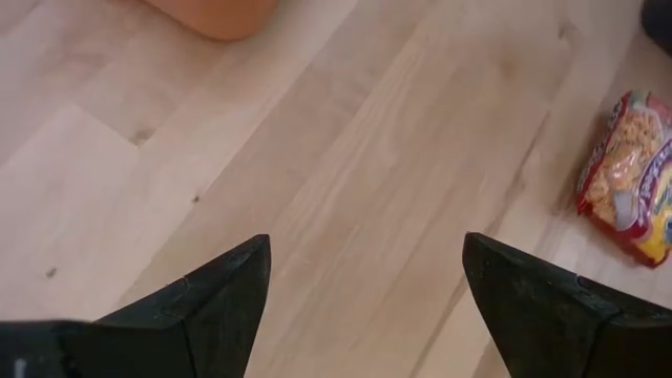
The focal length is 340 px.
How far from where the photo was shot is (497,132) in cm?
28.6

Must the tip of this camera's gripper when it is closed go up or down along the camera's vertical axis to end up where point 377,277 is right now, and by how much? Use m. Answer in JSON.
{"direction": "down", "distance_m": 0.041}

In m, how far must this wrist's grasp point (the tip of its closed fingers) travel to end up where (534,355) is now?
0.051

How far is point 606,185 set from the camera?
27.5 centimetres

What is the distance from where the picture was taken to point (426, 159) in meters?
0.262

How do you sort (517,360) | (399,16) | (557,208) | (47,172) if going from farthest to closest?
(557,208)
(399,16)
(47,172)
(517,360)

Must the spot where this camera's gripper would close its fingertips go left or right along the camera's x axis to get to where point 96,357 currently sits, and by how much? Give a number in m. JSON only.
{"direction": "left", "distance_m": 0.038}

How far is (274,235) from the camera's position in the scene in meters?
0.222

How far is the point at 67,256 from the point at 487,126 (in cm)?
30.5

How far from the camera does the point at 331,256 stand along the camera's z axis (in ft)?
0.759

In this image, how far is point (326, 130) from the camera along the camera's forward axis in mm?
240

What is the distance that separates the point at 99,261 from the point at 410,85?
0.784 ft

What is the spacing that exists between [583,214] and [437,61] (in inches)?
7.30

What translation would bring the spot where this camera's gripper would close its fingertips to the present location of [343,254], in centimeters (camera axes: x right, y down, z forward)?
(-0.7, 2.4, 12.5)

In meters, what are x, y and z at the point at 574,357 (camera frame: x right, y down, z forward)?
(0.044, 0.031, 0.063)

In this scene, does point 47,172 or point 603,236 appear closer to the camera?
point 47,172

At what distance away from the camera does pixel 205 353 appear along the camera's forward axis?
2.53 inches

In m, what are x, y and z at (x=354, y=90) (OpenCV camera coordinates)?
(0.011, -0.075, 0.250)

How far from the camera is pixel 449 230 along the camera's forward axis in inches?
10.27

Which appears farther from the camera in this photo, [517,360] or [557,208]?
[557,208]

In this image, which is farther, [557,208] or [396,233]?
[557,208]

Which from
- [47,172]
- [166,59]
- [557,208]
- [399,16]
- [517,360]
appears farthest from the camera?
[557,208]

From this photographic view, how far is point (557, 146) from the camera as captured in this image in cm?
30.5

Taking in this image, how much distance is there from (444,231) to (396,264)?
0.047 meters

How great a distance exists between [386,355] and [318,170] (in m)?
0.137

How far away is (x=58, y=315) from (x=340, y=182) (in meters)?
0.180

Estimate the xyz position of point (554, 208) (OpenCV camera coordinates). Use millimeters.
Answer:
(189, 14, 295)
